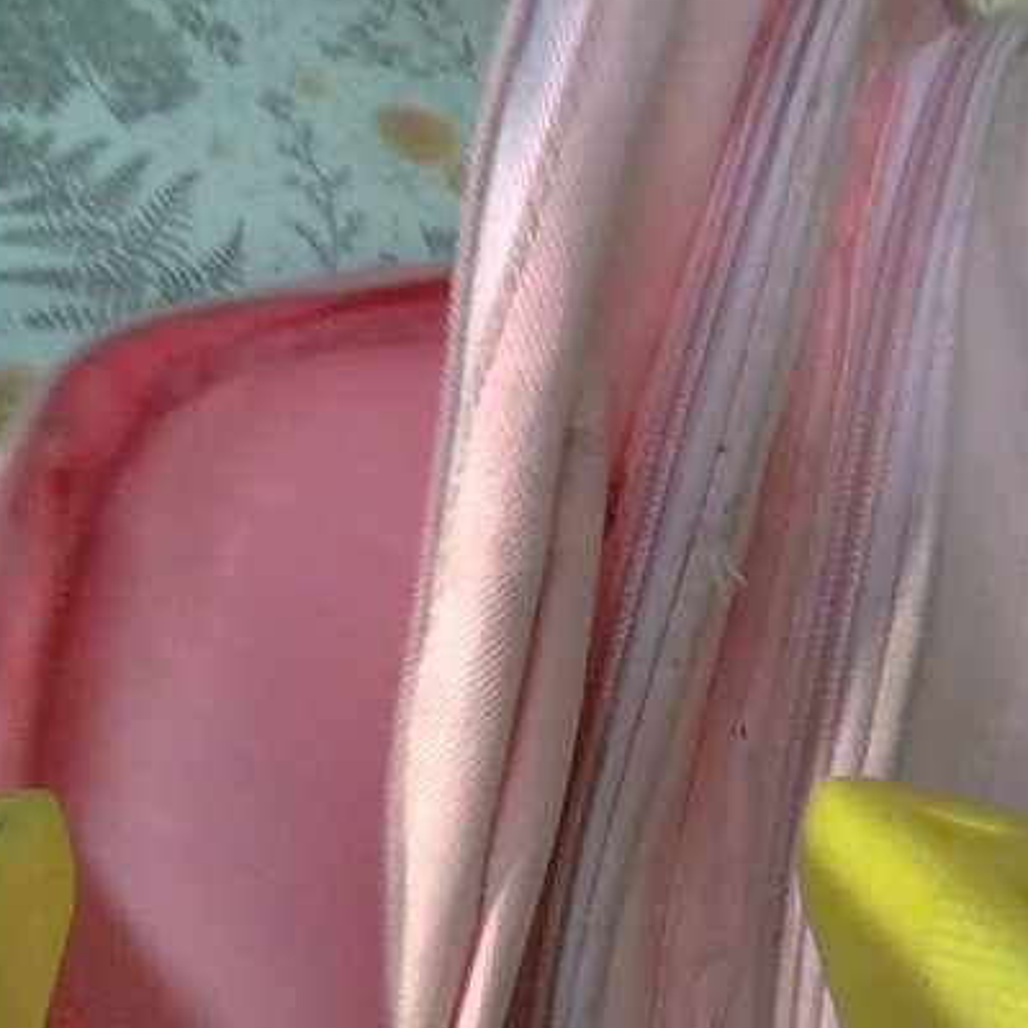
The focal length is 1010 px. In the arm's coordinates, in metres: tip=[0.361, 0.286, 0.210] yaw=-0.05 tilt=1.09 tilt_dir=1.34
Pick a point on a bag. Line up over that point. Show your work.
Bag: pixel (517, 438)
Where the gripper would land: (205, 1012)
Gap right in the picture ≈ 0.013 m
Gap up in the picture ≈ 0.053 m
Picture right, in the arm's axes = (cos(yaw), sin(yaw)) = (cos(-0.05), sin(-0.05)) = (0.999, -0.050)
Picture up, in the arm's axes = (-sin(yaw), cos(yaw)) = (0.050, 0.999)
Move = gap right × picture right + gap up × picture up = 0.013 × (0.999, -0.050) + 0.053 × (0.050, 0.999) = (0.016, 0.052) m
Goal = tip + move = (0.361, 0.286) + (0.016, 0.052) = (0.377, 0.338) m
Distance to move = √(0.016² + 0.052²) = 0.054 m
Lined up before moving (within 0.02 m)? 0.054 ≥ 0.02, so no
